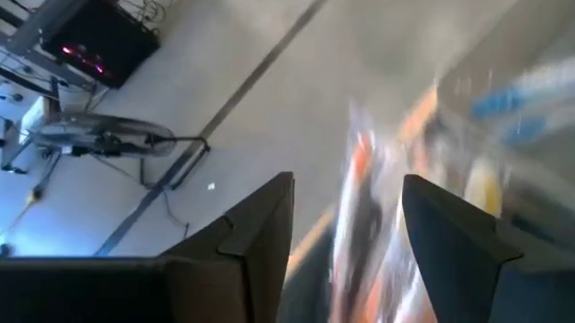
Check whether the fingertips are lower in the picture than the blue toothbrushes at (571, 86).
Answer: yes
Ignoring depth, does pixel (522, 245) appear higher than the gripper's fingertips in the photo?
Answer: no
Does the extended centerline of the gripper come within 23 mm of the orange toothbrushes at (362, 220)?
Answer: no
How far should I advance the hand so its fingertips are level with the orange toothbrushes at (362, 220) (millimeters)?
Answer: approx. 52 mm
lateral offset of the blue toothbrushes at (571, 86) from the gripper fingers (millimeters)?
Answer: 119 mm to the right
